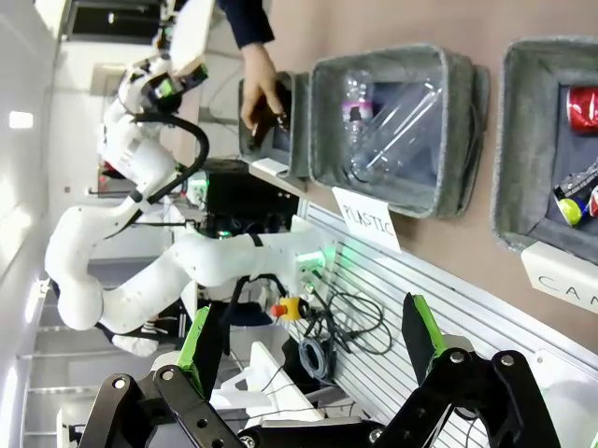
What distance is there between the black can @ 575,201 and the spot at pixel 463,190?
17.3cm
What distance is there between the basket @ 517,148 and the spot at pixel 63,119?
520.3cm
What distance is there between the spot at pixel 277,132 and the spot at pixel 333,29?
31.1cm
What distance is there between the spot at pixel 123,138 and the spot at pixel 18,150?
340.2cm
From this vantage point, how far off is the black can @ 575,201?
27.0cm
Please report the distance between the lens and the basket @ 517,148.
32.6cm
